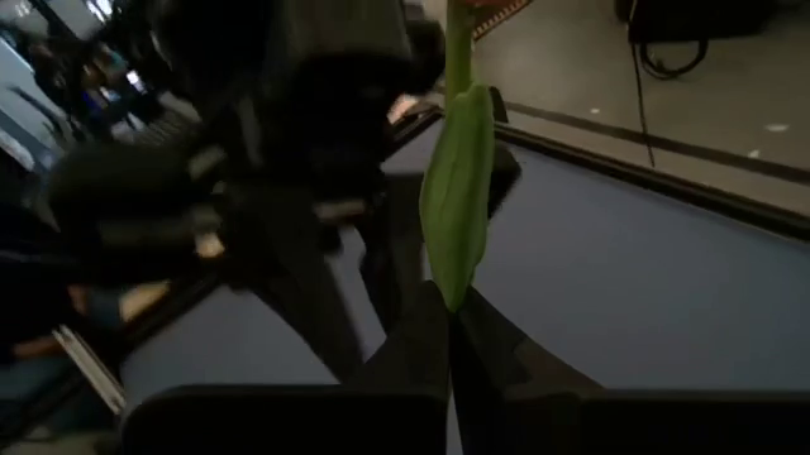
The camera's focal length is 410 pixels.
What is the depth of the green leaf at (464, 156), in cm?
9.4
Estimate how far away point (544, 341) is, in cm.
43.7
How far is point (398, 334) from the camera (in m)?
0.075
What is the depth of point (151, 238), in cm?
15.8
